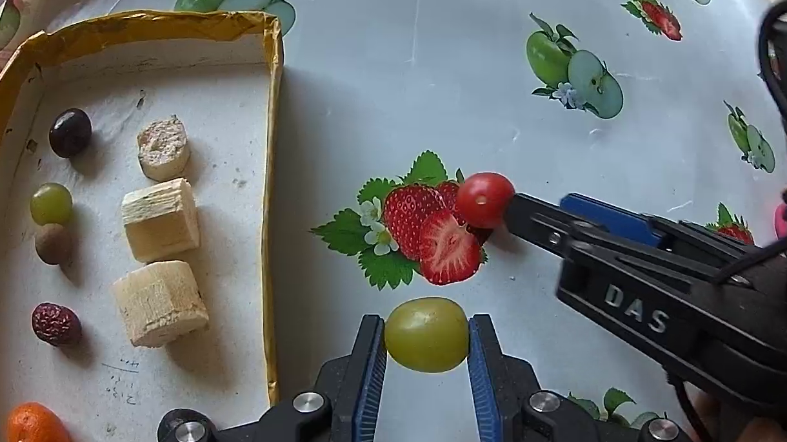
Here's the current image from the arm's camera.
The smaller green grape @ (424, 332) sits 11.2 centimetres from the camera.
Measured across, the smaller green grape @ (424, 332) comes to 2.5 centimetres.
